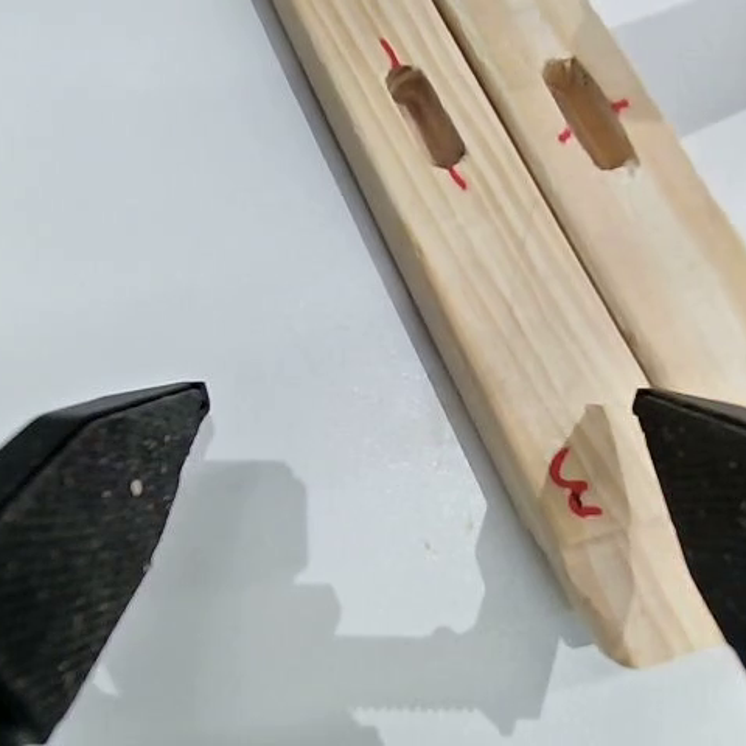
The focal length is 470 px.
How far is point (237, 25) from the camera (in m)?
0.16
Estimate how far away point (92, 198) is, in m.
0.14
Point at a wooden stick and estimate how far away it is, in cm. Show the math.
Location: (540, 361)
Opposite edges: (441, 349), (586, 278)
Size in pixels = √((586 − 441)² + (349 − 278)²) = 161 px
Real size ≈ 4.1 cm
Depth = focal length × real size ÷ size in pixels = 470 × 4.1 ÷ 161 = 12.0 cm
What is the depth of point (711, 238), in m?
0.12
